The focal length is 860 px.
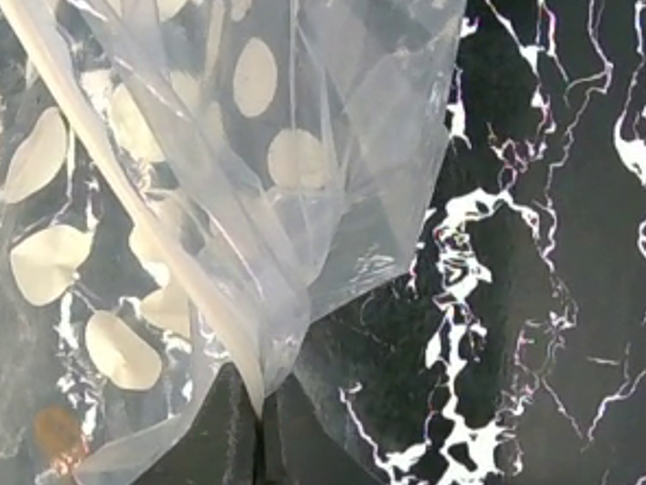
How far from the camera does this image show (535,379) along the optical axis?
40.8 centimetres

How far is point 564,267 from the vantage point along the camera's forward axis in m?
0.40

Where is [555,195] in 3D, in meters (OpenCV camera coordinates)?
(0.105, -0.021, 0.395)

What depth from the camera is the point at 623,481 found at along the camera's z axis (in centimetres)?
42.0

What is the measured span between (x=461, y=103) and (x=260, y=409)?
0.943ft

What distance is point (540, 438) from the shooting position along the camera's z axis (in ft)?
1.35

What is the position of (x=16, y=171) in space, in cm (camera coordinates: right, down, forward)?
(-13.6, -3.1, 37.1)

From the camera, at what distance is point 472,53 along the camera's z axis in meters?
0.38

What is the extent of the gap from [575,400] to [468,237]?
96 millimetres

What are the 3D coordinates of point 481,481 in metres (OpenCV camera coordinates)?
(0.076, 0.115, 0.413)

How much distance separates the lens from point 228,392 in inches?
4.91

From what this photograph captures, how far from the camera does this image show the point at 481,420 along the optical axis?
1.341ft

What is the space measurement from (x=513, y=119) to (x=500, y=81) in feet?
0.06

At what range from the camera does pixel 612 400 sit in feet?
1.35

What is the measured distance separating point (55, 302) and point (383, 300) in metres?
0.15

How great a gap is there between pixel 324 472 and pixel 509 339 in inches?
12.66

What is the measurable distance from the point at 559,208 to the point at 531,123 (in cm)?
4.1

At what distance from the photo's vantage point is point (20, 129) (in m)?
0.37
